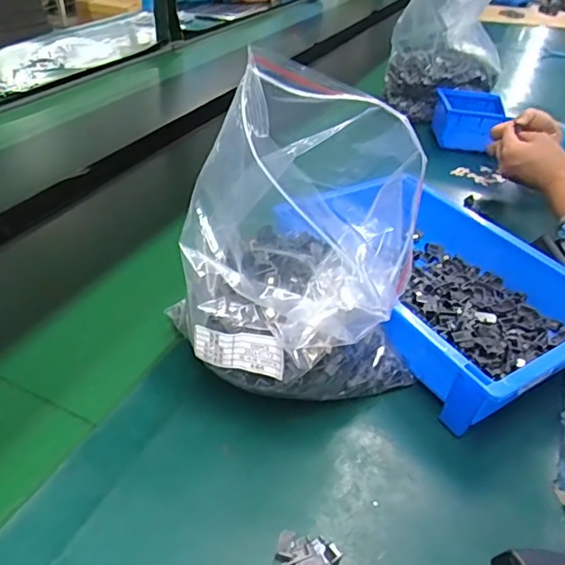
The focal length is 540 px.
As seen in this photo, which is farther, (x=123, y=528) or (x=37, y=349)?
(x=37, y=349)

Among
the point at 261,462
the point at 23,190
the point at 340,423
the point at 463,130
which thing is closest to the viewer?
the point at 261,462

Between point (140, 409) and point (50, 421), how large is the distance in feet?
0.256

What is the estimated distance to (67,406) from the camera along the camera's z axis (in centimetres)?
45.2

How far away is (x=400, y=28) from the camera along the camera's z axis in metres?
1.034

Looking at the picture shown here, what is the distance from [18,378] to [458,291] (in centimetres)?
44.8

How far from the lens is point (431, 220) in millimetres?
664

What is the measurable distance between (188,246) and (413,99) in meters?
0.777

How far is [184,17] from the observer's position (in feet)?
5.588

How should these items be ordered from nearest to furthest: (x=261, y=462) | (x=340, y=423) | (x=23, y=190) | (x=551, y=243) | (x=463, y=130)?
(x=261, y=462)
(x=340, y=423)
(x=551, y=243)
(x=463, y=130)
(x=23, y=190)

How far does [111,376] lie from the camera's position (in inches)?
19.16

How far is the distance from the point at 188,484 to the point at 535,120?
0.729m

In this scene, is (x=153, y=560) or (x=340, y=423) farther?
(x=340, y=423)

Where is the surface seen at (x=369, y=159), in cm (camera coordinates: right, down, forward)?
(6.8, -9.7, 42.5)

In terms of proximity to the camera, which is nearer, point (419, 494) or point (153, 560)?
point (153, 560)

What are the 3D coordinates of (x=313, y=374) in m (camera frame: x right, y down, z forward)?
(0.024, 0.071, 0.415)

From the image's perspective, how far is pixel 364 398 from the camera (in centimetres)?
48.5

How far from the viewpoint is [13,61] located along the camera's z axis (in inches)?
49.15

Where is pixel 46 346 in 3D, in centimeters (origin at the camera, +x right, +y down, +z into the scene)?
(-22.3, 6.1, 49.6)

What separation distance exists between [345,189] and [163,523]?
0.297 meters

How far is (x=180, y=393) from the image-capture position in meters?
0.451

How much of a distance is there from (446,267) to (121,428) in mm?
401

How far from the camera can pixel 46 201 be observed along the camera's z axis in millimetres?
741
